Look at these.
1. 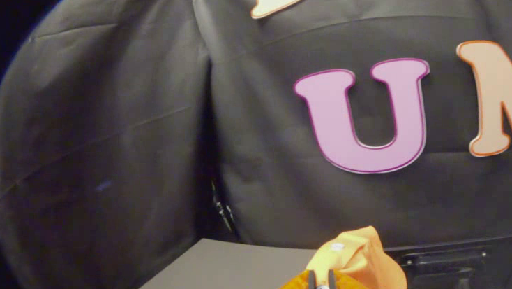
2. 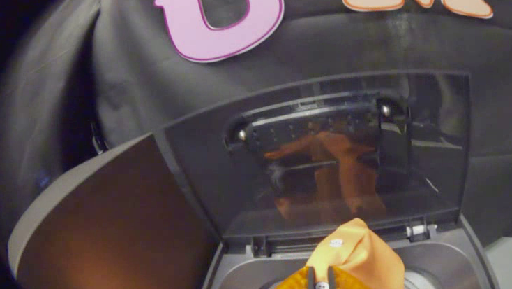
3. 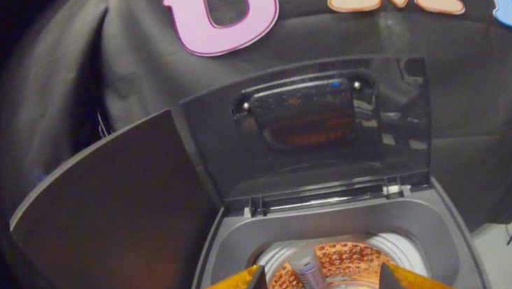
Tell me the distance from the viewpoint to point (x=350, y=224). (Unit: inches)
The depth at point (x=350, y=224) is 12.4 inches.
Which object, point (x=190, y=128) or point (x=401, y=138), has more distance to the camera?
Of point (x=190, y=128) and point (x=401, y=138), the one sitting further away is point (x=190, y=128).
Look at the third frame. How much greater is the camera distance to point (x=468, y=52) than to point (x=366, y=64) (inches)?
Subtracting the depth of point (x=366, y=64) from that of point (x=468, y=52) gives 2.9 inches.
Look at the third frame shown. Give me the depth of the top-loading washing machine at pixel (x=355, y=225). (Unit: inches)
The top-loading washing machine at pixel (x=355, y=225) is at a depth of 12.3 inches.
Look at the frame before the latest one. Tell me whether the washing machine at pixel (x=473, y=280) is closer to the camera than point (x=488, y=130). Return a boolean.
true
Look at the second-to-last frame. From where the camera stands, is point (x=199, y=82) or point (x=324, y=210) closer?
When point (x=199, y=82) and point (x=324, y=210) are compared by distance to the camera, the closer is point (x=324, y=210).
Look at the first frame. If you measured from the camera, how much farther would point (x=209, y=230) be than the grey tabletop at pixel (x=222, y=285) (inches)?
The depth offset of point (x=209, y=230) relative to the grey tabletop at pixel (x=222, y=285) is 13.9 inches.
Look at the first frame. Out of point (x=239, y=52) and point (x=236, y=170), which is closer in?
The nearer to the camera, of point (x=239, y=52) and point (x=236, y=170), is point (x=239, y=52).
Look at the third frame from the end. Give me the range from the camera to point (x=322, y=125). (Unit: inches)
The z-distance from the camera to point (x=322, y=125) is 20.7 inches.
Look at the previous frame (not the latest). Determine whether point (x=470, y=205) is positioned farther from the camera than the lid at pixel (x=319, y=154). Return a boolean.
true
